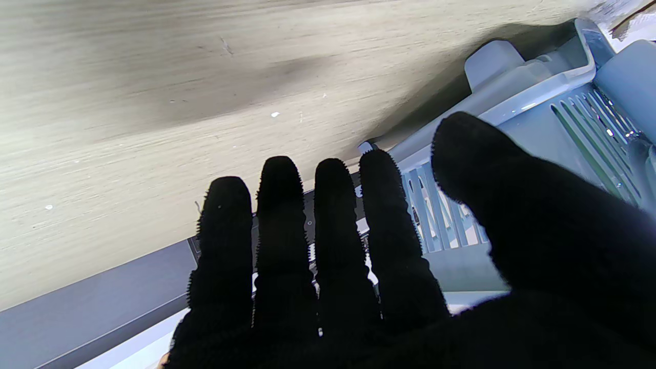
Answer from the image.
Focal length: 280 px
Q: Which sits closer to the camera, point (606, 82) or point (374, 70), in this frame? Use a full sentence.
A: Checking point (606, 82) against point (374, 70), the one with less depth is point (374, 70).
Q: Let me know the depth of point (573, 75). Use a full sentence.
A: Point (573, 75) lies at roughly 0.221 metres from the camera.
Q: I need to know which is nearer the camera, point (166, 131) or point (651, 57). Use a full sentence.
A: Of point (166, 131) and point (651, 57), the camera is closer to point (166, 131).
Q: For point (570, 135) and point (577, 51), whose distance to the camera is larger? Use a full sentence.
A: Of point (570, 135) and point (577, 51), the one sitting further away is point (577, 51).
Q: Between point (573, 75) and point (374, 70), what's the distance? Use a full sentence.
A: Between point (573, 75) and point (374, 70), the distance is 0.164 metres.
